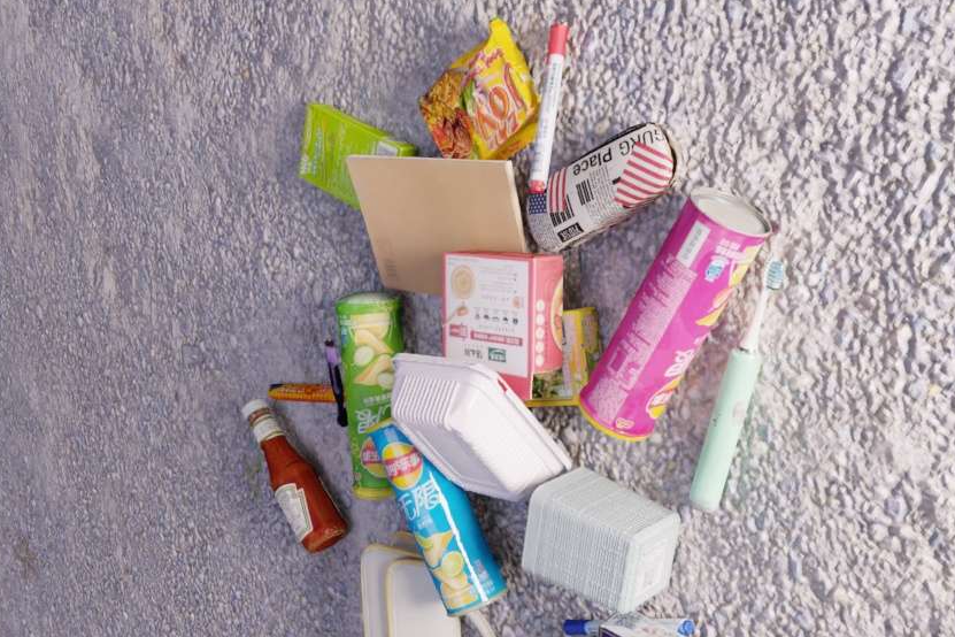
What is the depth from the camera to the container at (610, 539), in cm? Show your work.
Opposite edges: (528, 506), (672, 569)
Actual size across the line of sight ≈ 14.1 cm
Size in pixels = √((672 - 528)² + (569 - 506)²) = 157 px
Focal length ≈ 1050 px
Depth = focal length · actual size / size in pixels = 1050 · 14.1 / 157 = 94.3 cm
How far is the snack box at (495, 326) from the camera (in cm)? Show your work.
Opposite edges: (523, 253), (523, 400)
Actual size across the line of sight ≈ 13.6 cm
Size in pixels = 400 - 253 = 147 px
Depth = focal length · actual size / size in pixels = 1050 · 13.6 / 147 = 97.1 cm
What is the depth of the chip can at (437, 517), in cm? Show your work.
Opposite edges: (390, 419), (476, 609)
Actual size across the line of sight ≈ 21.3 cm
Size in pixels = √((476 - 390)² + (609 - 419)²) = 209 px
Depth = focal length · actual size / size in pixels = 1050 · 21.3 / 209 = 107.0 cm
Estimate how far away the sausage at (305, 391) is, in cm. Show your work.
Opposite edges: (267, 391), (335, 394)
Actual size across the line of sight ≈ 8.3 cm
Size in pixels = √((335 - 267)² + (394 - 391)²) = 68 px
Depth = focal length · actual size / size in pixels = 1050 · 8.3 / 68 = 128.2 cm
